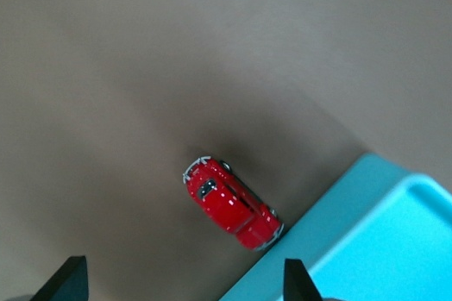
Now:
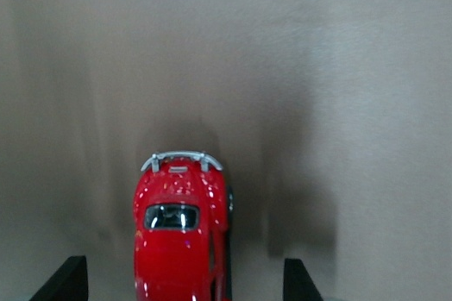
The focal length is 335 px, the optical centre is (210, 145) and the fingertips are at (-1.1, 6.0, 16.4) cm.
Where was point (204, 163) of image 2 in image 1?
[203, 161]
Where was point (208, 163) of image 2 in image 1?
[204, 159]
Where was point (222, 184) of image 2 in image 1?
[215, 162]
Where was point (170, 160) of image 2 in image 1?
[191, 171]
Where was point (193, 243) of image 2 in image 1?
[221, 191]
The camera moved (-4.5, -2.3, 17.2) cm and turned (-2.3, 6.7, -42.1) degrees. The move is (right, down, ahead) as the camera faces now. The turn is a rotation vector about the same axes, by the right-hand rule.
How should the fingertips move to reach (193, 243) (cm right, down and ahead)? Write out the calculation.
Same point in image 1: (221, 191)
Lens distortion: small
Without the rotation = (221, 191) rotated by (2.3, -6.7, 42.1) degrees = (156, 161)
Shift in y = 161 − 243 = -82 px
Pixels from centre = 161 − 145 = 16 px
Depth = (focal length × move down − pixels from centre × move ahead) / shift = (335 × (-2.3) − 16 × 17.2) / (-82) = (-770.5 − 275.2) / (-82) = -1045.7 / (-82) = 12.8 cm
Right of the camera = (x − centre x) × depth / focal length = (193 − 210) × 12.8 / 335 = -0.6 cm
Down from the camera = (y − centre y) × depth / focal length = (243 − 145) × 12.8 / 335 = 3.7 cm
Offset = (right, down, depth) − fingertips = (-0.6, 3.7, 12.8) − (-1.1, 6.0, 16.4) = (0.5, -2.3, -3.6) cm
Between the fingers? no
